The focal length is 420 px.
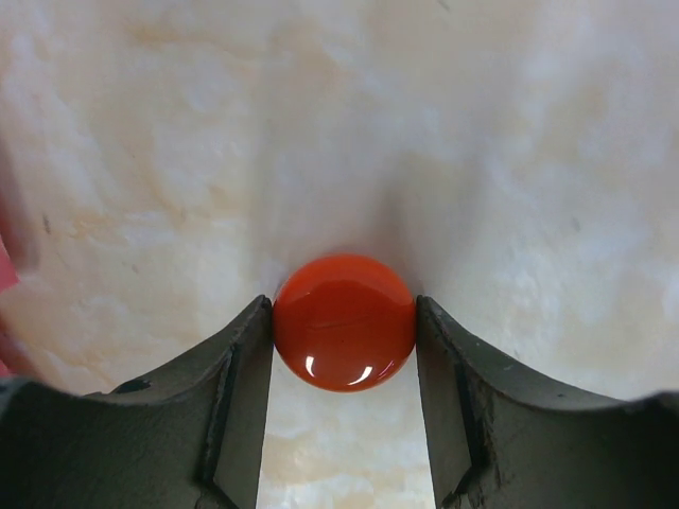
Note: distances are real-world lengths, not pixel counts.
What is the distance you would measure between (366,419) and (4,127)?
176 millimetres

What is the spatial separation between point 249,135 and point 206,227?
37 millimetres

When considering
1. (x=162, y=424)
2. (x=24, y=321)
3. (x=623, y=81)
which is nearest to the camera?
(x=162, y=424)

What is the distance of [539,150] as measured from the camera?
0.134m

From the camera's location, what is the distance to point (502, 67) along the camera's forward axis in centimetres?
12.9

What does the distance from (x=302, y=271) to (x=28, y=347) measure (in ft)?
0.431

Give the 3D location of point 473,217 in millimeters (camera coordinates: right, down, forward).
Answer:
(44, -13, 142)

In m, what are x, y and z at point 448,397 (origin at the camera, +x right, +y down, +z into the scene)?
(0.023, 0.032, 0.092)

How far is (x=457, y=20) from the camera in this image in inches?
5.00

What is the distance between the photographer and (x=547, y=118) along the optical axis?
0.431ft

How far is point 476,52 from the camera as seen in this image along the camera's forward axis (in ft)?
0.422

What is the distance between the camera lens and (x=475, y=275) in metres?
0.147

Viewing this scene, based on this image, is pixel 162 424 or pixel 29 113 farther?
pixel 29 113

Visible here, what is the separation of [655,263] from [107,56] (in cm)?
20.0

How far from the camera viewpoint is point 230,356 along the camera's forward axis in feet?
0.304

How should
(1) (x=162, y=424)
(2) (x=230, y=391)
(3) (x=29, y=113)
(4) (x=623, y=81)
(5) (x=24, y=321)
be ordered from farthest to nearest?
1. (5) (x=24, y=321)
2. (3) (x=29, y=113)
3. (4) (x=623, y=81)
4. (2) (x=230, y=391)
5. (1) (x=162, y=424)

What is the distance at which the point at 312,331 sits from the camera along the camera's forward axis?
13.2 cm

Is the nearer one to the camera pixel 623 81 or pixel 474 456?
pixel 474 456

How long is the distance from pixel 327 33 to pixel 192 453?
0.405 ft

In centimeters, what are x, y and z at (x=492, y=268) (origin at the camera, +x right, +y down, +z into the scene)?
(5.2, 0.5, 14.5)

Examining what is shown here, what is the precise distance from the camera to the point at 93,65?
142 millimetres

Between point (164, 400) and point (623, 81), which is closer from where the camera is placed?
point (164, 400)

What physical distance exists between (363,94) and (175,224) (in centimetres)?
8.2
